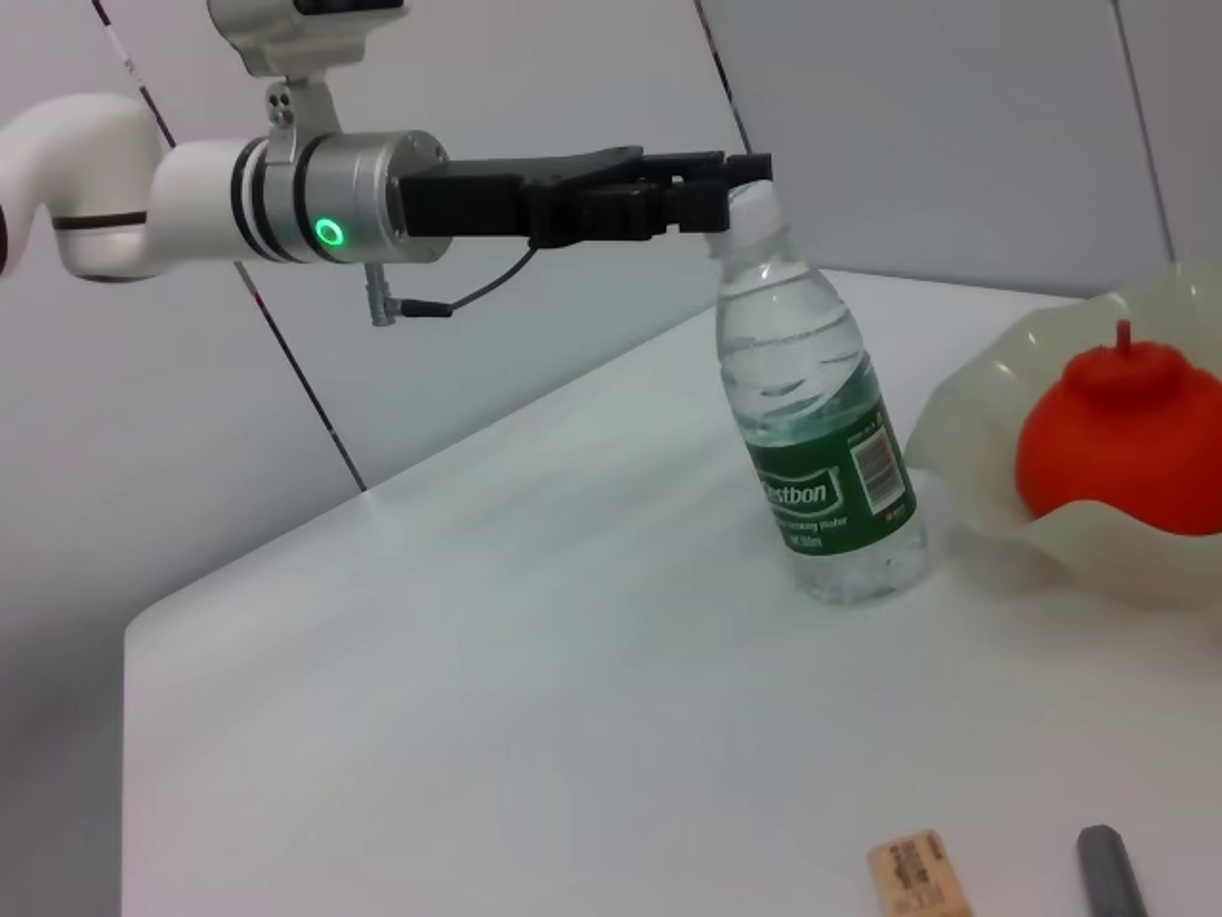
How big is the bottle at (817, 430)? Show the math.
Real size ≈ 17.6 cm
Opposite edges: (731, 196), (878, 594)
Size in pixels = √((878 - 731)² + (594 - 196)²) = 424 px
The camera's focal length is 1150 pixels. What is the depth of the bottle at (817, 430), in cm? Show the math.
Depth = focal length × real size / size in pixels = 1150 × 17.6 / 424 = 47.7 cm
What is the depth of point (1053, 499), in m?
0.455
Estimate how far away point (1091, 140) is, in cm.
62.7
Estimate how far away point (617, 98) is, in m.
0.911
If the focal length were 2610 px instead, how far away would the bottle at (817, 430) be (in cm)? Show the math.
Depth = focal length × real size / size in pixels = 2610 × 17.6 / 424 = 108.3 cm
